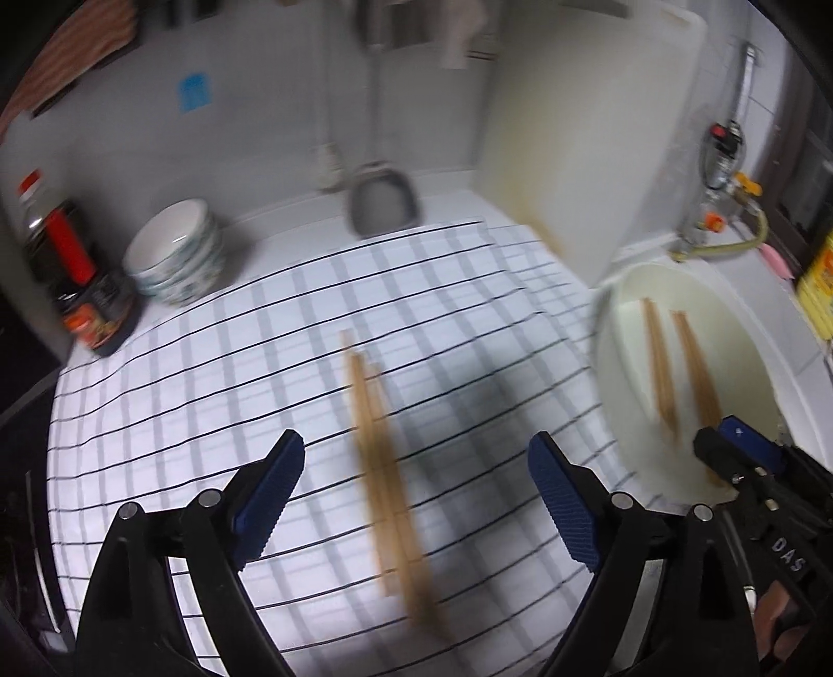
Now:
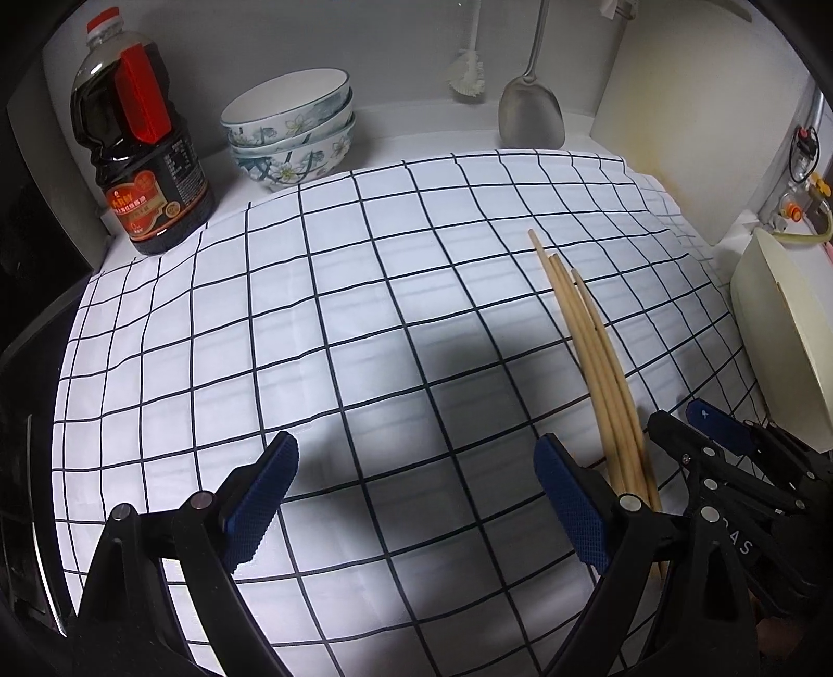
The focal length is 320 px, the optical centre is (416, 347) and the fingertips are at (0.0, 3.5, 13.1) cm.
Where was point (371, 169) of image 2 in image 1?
[232, 289]
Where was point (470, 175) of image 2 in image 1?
[307, 282]
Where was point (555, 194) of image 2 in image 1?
[389, 281]
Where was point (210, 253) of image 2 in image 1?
[134, 365]
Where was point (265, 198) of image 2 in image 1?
[165, 316]
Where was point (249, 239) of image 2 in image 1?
[156, 355]
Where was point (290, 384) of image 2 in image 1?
[177, 461]
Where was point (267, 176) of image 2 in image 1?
[163, 302]
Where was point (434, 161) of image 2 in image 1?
[279, 274]
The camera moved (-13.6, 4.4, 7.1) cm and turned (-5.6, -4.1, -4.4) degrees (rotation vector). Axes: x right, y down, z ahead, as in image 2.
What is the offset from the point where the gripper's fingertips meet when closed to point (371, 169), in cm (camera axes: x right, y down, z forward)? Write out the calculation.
Same point in image 1: (232, 289)
Lens distortion: too large to triangulate
Estimated depth ≈ 24.6 cm
Right of the camera ≈ -3.8 cm
Down from the camera ≈ -15.4 cm
From the fingertips = (right, down, depth) − fingertips = (-3.8, -15.4, 24.6) − (0.0, 3.5, 13.1) = (-3.8, -18.9, 11.5) cm
Between the fingers? no
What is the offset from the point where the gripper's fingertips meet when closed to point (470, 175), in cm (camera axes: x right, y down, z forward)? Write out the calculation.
Same point in image 1: (307, 282)
Lens distortion: too large to triangulate
Estimated depth ≈ 25.4 cm
Right of the camera ≈ 4.9 cm
Down from the camera ≈ -15.4 cm
From the fingertips = (right, down, depth) − fingertips = (4.9, -15.4, 25.4) − (0.0, 3.5, 13.1) = (4.9, -18.9, 12.3) cm
Between the fingers? no
